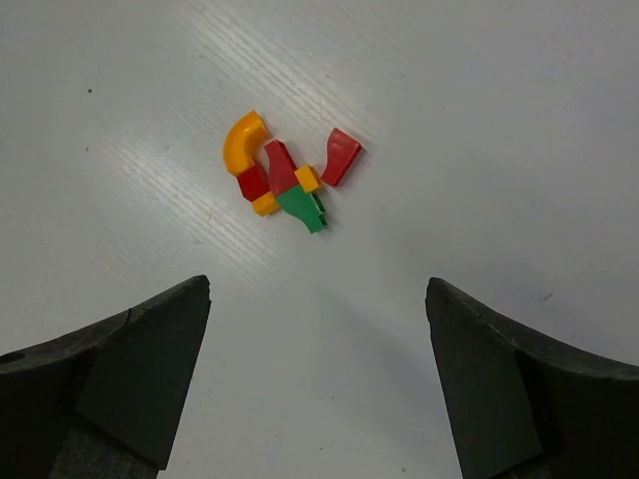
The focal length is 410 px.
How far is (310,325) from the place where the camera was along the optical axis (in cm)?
27.9

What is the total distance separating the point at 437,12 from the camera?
0.243m

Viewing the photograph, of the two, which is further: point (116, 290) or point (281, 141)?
point (116, 290)

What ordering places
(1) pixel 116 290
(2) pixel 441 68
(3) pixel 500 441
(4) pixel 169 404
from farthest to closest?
(1) pixel 116 290, (2) pixel 441 68, (4) pixel 169 404, (3) pixel 500 441

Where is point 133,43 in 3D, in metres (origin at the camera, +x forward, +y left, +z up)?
(0.283, 0.130, 0.137)

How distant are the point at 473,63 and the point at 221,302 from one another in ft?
0.747

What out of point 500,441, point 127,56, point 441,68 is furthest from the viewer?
point 127,56

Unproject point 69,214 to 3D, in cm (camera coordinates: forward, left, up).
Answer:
(30.7, 18.7, 1.9)

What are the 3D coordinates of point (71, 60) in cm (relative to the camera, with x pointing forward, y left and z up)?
(29.3, 17.8, 12.9)

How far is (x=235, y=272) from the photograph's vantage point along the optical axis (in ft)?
0.938

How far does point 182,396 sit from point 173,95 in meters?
0.221

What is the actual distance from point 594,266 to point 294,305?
191 mm

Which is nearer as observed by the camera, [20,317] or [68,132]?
[68,132]

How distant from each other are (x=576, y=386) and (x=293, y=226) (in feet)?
0.740

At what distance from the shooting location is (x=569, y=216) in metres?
0.240

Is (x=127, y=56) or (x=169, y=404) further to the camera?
(x=127, y=56)

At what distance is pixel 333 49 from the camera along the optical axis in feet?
0.843

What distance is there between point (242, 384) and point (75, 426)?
230 millimetres

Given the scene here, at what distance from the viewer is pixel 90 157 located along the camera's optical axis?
0.299m

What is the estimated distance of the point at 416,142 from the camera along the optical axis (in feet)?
0.830

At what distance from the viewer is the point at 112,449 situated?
88mm

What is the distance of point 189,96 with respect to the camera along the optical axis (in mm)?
279
